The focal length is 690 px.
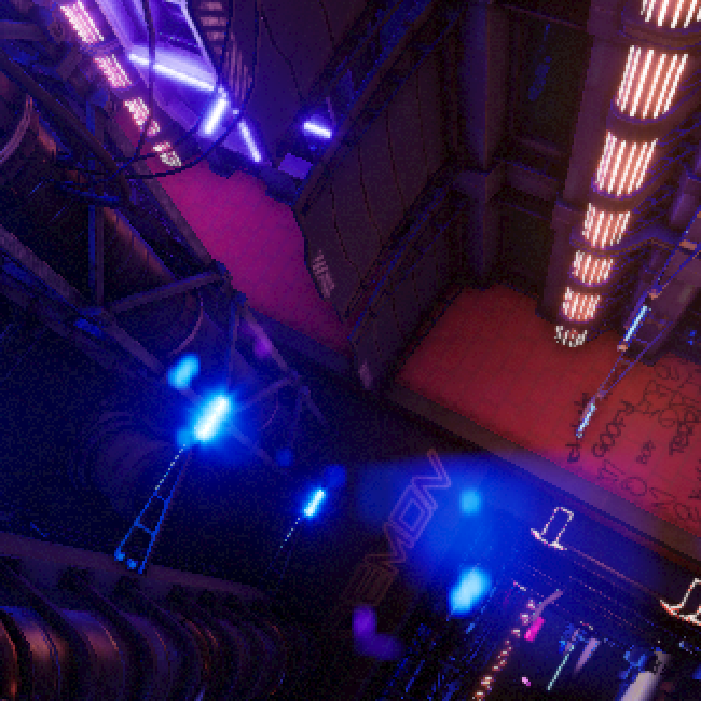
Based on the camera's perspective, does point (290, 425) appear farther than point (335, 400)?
No

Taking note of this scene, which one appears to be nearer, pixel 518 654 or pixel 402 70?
pixel 402 70

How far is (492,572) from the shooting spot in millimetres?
22767

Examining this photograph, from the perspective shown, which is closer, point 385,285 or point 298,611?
point 385,285

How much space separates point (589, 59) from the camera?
11495 millimetres

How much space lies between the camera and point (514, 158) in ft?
50.0

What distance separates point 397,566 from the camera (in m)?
19.0

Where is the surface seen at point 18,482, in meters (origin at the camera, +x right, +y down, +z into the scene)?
(-8.70, 3.48, 17.18)

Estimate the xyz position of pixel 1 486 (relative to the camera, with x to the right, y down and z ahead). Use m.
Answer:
(-8.90, 3.49, 16.66)

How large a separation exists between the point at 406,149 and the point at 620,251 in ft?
15.0

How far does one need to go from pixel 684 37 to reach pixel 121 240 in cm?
773

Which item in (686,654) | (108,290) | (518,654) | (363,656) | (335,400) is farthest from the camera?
(518,654)

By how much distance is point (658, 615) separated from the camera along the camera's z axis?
83.1 feet

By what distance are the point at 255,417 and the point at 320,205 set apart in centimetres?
649

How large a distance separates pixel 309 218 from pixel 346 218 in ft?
4.52

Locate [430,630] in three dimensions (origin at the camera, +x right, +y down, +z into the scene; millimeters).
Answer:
(2614, 9299, 21692)

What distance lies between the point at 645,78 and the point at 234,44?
5776 millimetres

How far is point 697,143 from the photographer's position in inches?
485

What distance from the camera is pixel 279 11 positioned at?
874cm

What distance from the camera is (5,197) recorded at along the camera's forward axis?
826 centimetres

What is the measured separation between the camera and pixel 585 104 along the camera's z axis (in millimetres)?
12276

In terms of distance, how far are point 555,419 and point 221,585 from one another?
943 centimetres

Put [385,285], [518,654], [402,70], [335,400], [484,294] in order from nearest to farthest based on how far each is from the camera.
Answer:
[402,70] → [385,285] → [484,294] → [335,400] → [518,654]
